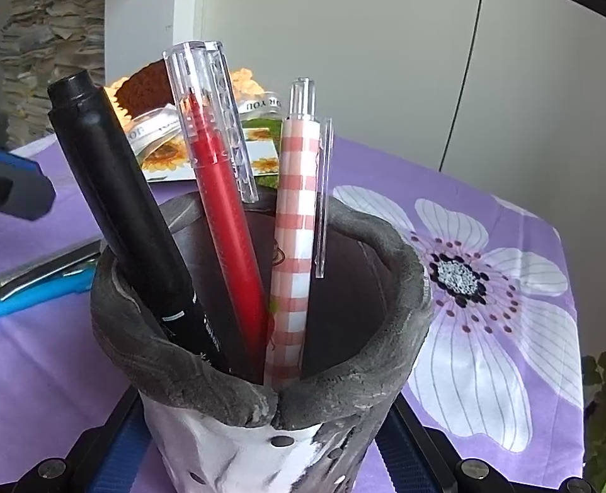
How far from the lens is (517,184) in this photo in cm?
57.8

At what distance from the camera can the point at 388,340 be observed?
2.55 inches

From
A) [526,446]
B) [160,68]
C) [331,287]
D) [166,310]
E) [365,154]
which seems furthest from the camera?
[365,154]

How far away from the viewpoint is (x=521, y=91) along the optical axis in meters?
0.507

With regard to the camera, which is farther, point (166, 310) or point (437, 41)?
point (437, 41)

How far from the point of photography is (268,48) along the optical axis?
2.170ft

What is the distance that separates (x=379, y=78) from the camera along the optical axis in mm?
607

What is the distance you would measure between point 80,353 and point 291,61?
0.639 m

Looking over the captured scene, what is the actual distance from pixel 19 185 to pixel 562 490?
0.621ft

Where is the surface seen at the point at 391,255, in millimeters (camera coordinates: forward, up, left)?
(85, -2, -20)

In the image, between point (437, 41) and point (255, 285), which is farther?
point (437, 41)

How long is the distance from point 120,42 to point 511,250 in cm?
85.3

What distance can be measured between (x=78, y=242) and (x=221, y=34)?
0.624m

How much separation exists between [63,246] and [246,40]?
0.602 m

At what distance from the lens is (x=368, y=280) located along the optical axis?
93 millimetres

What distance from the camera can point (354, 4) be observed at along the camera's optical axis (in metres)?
0.557

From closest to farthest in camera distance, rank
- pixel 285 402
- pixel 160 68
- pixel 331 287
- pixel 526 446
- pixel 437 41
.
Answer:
pixel 285 402, pixel 331 287, pixel 526 446, pixel 160 68, pixel 437 41

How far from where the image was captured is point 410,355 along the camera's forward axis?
64mm

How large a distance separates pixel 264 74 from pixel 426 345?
0.637m

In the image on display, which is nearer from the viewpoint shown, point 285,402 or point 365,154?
point 285,402

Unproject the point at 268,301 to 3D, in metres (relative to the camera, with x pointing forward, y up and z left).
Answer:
(0.100, -0.014, 0.009)

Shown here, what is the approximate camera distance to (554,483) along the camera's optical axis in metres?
0.133

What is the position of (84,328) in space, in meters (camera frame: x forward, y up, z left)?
(0.172, -0.040, 0.111)
